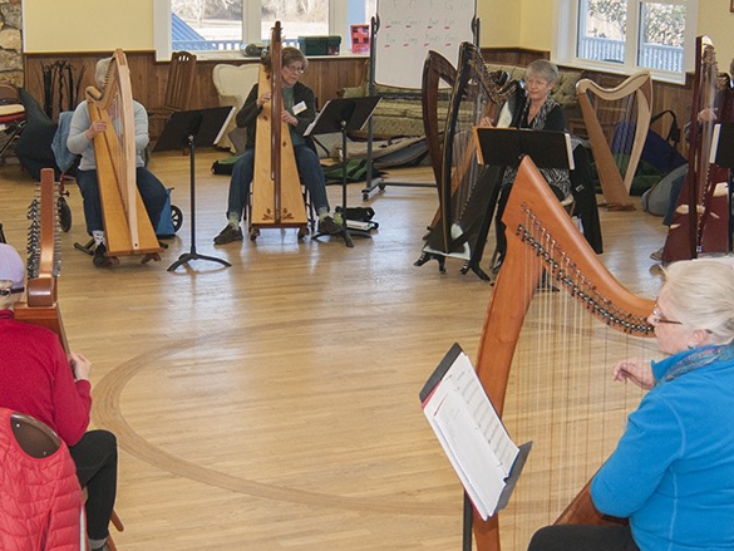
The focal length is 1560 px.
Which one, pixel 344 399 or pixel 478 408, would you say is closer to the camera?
pixel 478 408

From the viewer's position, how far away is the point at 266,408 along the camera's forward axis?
6.75 m

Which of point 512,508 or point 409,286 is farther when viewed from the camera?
point 409,286

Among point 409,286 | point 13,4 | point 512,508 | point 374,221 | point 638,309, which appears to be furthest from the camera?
point 13,4

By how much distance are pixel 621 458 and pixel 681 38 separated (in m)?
10.5

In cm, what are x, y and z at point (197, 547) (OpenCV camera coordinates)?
(-57, 91, 520)

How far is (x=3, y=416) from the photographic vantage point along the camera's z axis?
402 cm

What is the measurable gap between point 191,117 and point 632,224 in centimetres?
375

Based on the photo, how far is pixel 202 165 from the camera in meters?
13.4

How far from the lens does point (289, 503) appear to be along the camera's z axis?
5616 millimetres

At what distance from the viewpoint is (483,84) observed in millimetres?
8990

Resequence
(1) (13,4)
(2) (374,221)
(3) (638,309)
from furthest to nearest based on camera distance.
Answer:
(1) (13,4) > (2) (374,221) > (3) (638,309)

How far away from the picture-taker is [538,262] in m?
3.58

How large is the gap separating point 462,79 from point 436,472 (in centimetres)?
362

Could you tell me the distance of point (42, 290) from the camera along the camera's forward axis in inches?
165

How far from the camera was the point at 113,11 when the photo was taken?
13940mm

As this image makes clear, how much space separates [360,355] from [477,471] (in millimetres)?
4225

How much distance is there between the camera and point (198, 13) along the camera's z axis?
567 inches

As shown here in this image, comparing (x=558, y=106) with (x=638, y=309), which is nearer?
(x=638, y=309)

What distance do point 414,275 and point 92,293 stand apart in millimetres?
1928

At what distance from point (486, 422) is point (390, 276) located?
19.2ft

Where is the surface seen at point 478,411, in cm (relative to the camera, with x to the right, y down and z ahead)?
(25, 31, 351)

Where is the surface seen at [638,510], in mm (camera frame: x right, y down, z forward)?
(613, 531, 3492)
